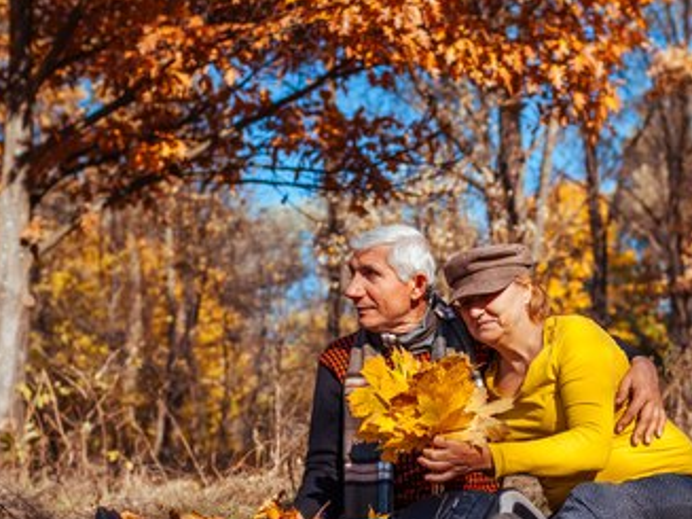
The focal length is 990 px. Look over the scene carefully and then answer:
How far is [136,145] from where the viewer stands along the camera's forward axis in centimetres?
660

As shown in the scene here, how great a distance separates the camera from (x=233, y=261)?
16.1 m

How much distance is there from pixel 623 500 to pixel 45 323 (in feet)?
47.0

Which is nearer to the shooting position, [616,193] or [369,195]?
[369,195]

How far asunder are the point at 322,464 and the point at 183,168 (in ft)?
12.5

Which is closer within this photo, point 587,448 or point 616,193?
point 587,448

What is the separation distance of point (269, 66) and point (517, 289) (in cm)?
360

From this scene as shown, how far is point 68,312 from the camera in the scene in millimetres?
17362

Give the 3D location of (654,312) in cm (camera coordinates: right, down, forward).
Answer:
(541, 93, 1709)

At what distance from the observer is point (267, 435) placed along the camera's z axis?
6.44 meters

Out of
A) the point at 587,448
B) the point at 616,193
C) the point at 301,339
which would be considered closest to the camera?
the point at 587,448

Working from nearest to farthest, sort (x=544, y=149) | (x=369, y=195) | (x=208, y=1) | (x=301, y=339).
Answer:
(x=208, y=1), (x=369, y=195), (x=544, y=149), (x=301, y=339)

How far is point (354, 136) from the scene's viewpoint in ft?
22.5

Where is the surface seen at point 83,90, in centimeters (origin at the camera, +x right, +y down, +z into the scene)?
(-321, -207, 1231)

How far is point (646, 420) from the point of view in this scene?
2.86 meters

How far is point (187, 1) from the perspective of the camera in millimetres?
6075

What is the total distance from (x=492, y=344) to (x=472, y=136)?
8936 mm

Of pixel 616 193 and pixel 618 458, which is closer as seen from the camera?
pixel 618 458

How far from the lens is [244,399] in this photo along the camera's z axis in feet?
38.9

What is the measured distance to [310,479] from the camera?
3.51 m

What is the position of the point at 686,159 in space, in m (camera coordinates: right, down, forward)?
(6.31, -1.84, 18.16)

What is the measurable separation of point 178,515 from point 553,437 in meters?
1.87

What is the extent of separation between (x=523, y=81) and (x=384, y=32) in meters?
1.21
